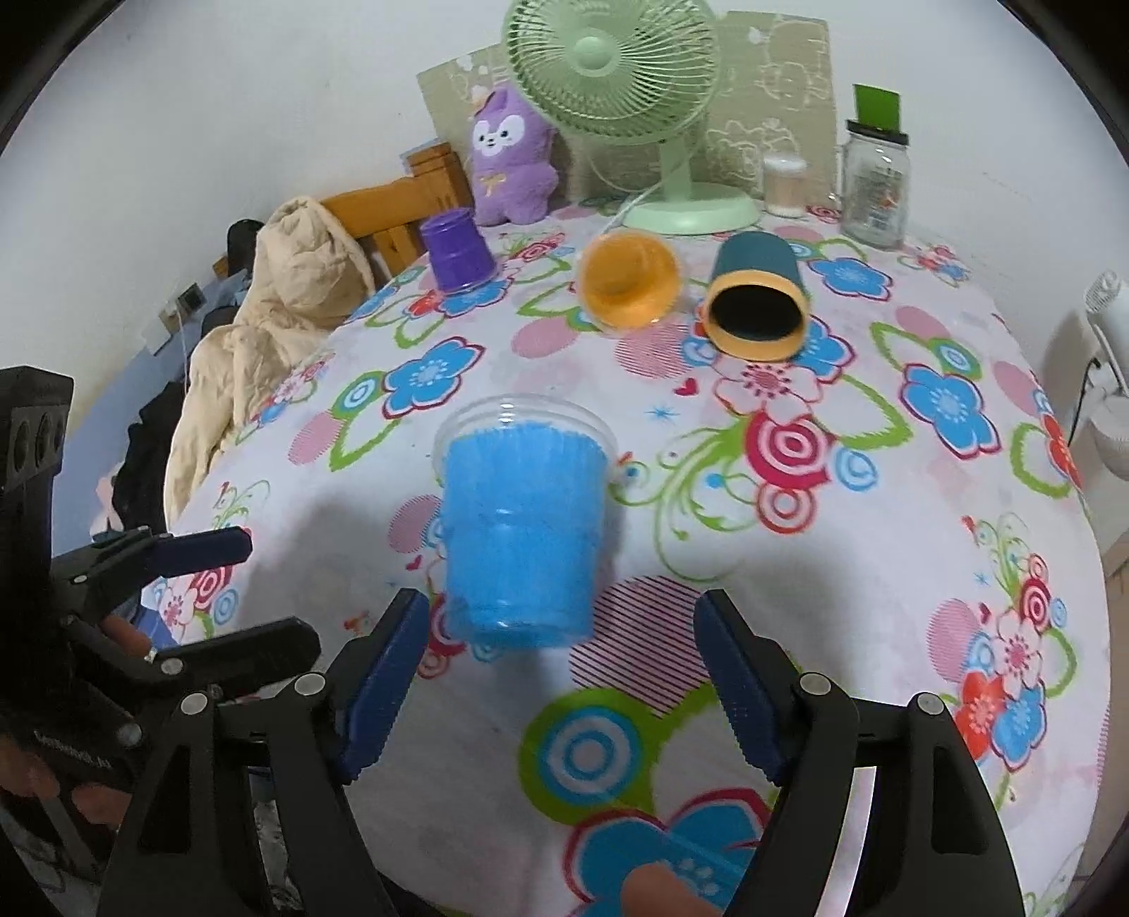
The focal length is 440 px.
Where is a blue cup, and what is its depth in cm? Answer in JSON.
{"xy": [523, 466], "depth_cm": 14.7}
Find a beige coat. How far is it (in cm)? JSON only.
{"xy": [311, 271], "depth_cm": 61.0}
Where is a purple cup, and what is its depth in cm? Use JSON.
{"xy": [464, 262], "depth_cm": 38.1}
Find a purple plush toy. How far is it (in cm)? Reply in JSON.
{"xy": [515, 180], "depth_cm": 47.2}
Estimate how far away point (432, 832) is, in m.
0.12
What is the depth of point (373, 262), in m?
0.79
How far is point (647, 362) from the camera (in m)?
0.27
